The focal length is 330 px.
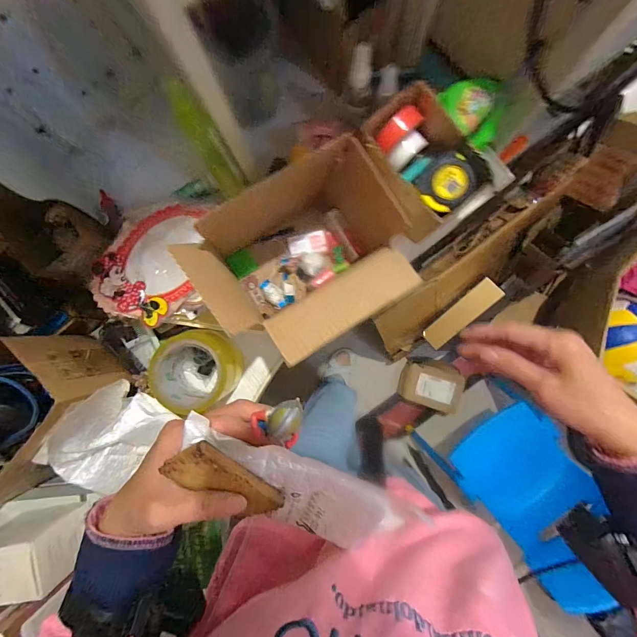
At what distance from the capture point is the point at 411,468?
3.823ft

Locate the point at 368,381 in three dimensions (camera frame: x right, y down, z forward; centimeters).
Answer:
(21.4, 26.6, 140.4)

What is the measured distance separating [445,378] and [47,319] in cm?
107.2

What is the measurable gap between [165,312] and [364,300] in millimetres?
274

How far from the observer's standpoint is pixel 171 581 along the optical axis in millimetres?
276

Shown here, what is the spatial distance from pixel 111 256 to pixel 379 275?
35.8 cm

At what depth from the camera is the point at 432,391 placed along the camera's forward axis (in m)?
1.152

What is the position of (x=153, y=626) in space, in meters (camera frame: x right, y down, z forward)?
(-0.129, 0.242, 0.259)

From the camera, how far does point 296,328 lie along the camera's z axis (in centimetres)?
34.2

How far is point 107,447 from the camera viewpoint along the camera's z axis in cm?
38.8

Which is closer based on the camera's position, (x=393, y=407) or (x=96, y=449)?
(x=96, y=449)

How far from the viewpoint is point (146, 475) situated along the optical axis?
235mm

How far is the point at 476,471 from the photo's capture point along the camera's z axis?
0.972 m

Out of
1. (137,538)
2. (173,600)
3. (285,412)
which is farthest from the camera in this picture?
(173,600)

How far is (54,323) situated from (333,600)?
1.508 ft

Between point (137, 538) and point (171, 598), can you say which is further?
point (171, 598)

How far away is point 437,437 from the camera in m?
1.149

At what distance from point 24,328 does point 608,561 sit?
632 mm

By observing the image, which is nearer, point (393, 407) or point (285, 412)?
point (285, 412)

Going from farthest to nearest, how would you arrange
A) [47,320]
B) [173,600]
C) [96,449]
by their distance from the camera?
[47,320] > [96,449] > [173,600]

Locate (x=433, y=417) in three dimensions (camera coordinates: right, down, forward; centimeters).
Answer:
(40.4, 35.0, 116.1)

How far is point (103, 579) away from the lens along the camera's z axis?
25.7cm

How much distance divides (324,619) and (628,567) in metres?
0.244
